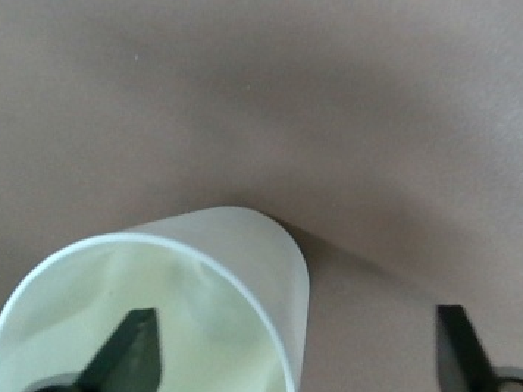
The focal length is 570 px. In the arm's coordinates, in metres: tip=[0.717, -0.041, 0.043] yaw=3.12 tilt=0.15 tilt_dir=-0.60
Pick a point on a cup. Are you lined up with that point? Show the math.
Cup: pixel (228, 270)
Going straight down, the gripper lands at: (296, 325)
Error right in the image ≈ -0.008 m
Error up in the image ≈ 0.028 m
Image right, in the arm's axes = (cos(yaw), sin(yaw)) = (cos(3.12), sin(3.12)) = (-1.000, 0.022)
Image up, in the arm's axes = (-sin(yaw), cos(yaw)) = (-0.022, -1.000)
Move = error right × image right + error up × image up = -0.008 × (-1.000, 0.022) + 0.028 × (-0.022, -1.000) = (0.007, -0.028) m
Target = tip + move = (0.717, -0.041) + (0.007, -0.028) = (0.724, -0.069) m
Length of the move = √(0.007² + (-0.028)²) = 0.029 m
Lined up (within 0.02 m)? 0.029 ≥ 0.02, so no
